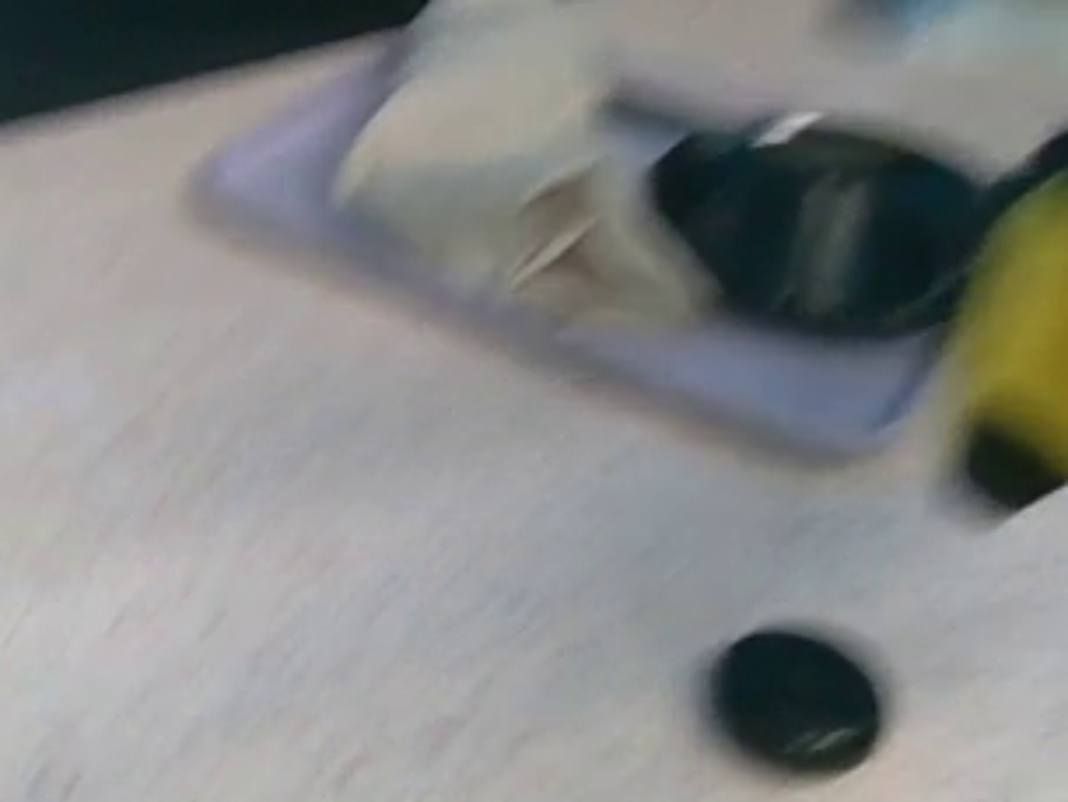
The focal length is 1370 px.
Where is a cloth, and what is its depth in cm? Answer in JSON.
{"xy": [484, 162], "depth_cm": 53.5}
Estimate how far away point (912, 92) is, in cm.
67.0
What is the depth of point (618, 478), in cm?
46.7
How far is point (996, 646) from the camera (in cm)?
41.5
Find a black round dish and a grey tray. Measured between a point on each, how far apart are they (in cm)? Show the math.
Black round dish: pixel (835, 232), depth ≈ 54.2 cm
Grey tray: pixel (817, 401), depth ≈ 49.1 cm
Gap in the image plane ≈ 7.9 cm
Depth gap = 54.2 - 49.1 = 5.1 cm
Distance = √(gap in the image plane² + depth gap²) = √(7.9² + 5.1²) = 9.4 cm
